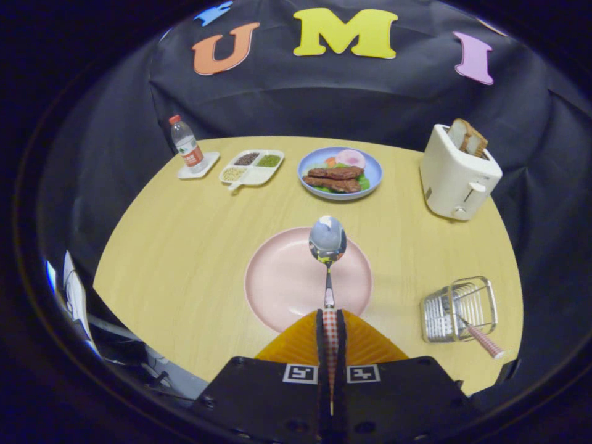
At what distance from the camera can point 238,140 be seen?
0.651m

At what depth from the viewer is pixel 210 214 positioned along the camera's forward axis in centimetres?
43.7

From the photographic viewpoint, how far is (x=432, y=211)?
372 mm

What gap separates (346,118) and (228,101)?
18.46 inches

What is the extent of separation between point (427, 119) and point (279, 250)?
0.685 metres

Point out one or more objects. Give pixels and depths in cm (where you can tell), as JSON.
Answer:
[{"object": "wire cutlery holder", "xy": [458, 308]}, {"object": "empty pink plate", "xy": [282, 283], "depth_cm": 30.6}, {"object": "spoon", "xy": [327, 246], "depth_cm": 17.5}]

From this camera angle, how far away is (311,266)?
0.322 metres

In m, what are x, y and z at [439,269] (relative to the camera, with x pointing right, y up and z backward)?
(0.254, -0.100, -0.281)

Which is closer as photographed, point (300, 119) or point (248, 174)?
point (248, 174)

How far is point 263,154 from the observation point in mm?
535

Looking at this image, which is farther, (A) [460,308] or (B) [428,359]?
(A) [460,308]

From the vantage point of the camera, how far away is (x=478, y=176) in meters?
0.232

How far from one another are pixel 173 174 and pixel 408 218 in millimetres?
737

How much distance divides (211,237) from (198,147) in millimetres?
320

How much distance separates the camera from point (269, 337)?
250 mm

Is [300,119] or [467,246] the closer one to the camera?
[467,246]

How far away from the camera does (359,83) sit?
46.7cm

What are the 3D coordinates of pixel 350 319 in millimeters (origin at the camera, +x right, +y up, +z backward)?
(34, -77, -117)
